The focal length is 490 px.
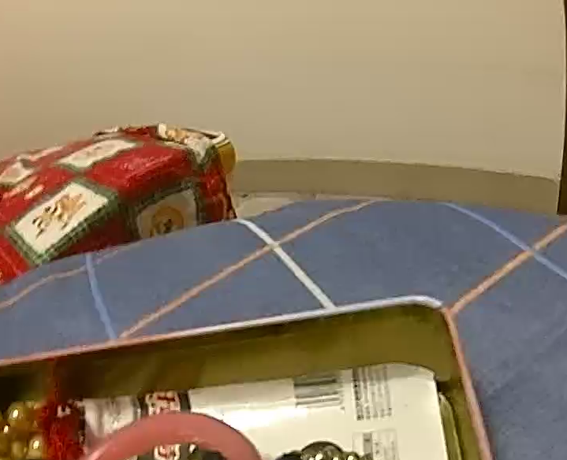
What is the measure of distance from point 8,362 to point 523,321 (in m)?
0.210

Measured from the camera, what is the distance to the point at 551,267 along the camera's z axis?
0.641ft

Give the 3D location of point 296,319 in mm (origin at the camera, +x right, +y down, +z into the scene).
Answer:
(4, 28, 151)

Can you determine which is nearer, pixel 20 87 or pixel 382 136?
pixel 382 136

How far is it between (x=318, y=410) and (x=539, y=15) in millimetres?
1151

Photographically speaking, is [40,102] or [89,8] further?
[40,102]

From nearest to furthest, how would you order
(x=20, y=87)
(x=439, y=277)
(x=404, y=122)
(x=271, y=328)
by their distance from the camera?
(x=271, y=328) → (x=439, y=277) → (x=404, y=122) → (x=20, y=87)

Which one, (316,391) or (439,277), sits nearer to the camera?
(316,391)

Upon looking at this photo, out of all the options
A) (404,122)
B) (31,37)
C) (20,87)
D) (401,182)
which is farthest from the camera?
(20,87)

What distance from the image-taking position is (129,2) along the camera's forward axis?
131.5cm

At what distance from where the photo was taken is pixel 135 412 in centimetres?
17.8

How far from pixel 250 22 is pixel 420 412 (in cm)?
127.2

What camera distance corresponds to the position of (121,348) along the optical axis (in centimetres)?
16.0

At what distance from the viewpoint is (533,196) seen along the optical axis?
123.4cm

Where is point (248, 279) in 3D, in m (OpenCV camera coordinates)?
(-0.017, 0.024, 0.234)

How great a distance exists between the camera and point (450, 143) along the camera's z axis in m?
1.254

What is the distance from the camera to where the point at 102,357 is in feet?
0.537

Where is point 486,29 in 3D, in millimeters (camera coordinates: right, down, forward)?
(485, -509, 1029)

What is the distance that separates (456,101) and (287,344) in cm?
117.3

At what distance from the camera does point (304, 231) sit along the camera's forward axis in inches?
10.01

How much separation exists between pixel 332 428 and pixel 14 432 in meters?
0.124

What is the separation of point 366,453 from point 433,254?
4.13 inches

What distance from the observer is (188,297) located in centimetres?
23.3
